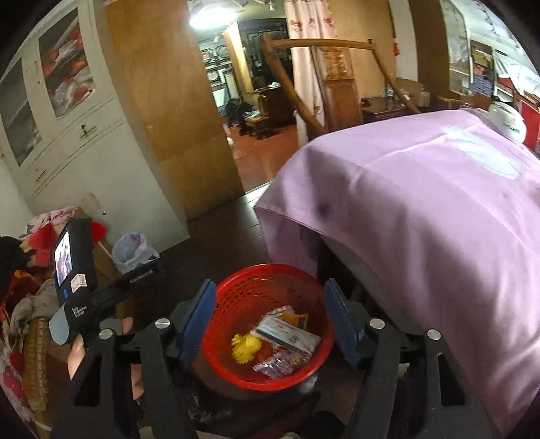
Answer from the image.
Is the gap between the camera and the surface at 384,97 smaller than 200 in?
yes

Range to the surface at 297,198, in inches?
8.6 in

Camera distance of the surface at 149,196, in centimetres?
101.1 cm

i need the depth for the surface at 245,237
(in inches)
48.9 in

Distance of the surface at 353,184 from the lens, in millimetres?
168 mm

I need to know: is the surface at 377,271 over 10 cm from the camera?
yes

